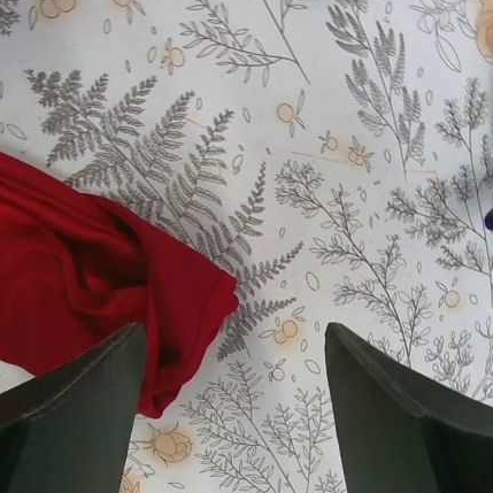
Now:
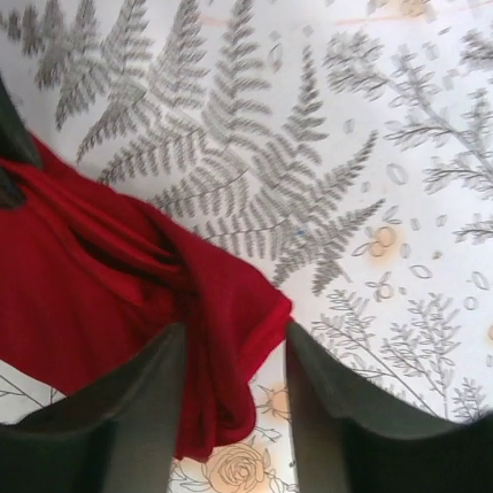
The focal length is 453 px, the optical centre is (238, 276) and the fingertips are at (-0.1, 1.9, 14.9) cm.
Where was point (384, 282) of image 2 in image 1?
[279, 366]
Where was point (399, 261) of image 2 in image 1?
[296, 352]
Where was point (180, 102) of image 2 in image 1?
[151, 175]
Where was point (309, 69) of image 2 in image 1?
[261, 180]
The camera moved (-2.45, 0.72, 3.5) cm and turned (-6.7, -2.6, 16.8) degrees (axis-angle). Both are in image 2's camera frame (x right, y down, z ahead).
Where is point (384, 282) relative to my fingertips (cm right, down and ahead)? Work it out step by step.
Same point in image 1: (279, 366)
Lens distortion: small
Without the rotation = (279, 366) rotated by (6.7, 2.6, -16.8) degrees = (315, 295)
Parallax in x = 315 − 384 = -69 px
Pixels from centre = 315 − 238 = 77 px
Depth = (focal length × move right − pixels from centre × move ahead) / parallax = (453 × (-2.45) − 77 × 3.5) / (-69) = (-1109.85 − 269.5) / (-69) = -1379.35 / (-69) = 20.0 cm
Right of the camera = (x − centre x) × depth / focal length = (384 − 238) × 20.0 / 453 = 6.4 cm
Down from the camera = (y − centre y) × depth / focal length = (282 − 276) × 20.0 / 453 = 0.3 cm
From the fingertips = (right, down, depth) − fingertips = (6.4, 0.3, 20.0) − (-0.1, 1.9, 14.9) = (6.5, -1.6, 5.1) cm
Between the fingers? no
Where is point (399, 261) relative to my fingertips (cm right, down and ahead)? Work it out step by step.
Same point in image 1: (296, 352)
Lens distortion: small
Without the rotation = (296, 352) rotated by (6.7, 2.6, -16.8) degrees = (328, 277)
Parallax in x = 328 − 399 = -71 px
Pixels from centre = 328 − 238 = 90 px
Depth = (focal length × move right − pixels from centre × move ahead) / parallax = (453 × (-2.45) − 90 × 3.5) / (-71) = (-1109.85 − 315) / (-71) = -1424.85 / (-71) = 20.1 cm
Right of the camera = (x − centre x) × depth / focal length = (399 − 238) × 20.1 / 453 = 7.1 cm
Down from the camera = (y − centre y) × depth / focal length = (261 − 276) × 20.1 / 453 = -0.7 cm
From the fingertips = (right, down, depth) − fingertips = (7.1, -0.7, 20.1) − (-0.1, 1.9, 14.9) = (7.2, -2.6, 5.2) cm
Between the fingers? no
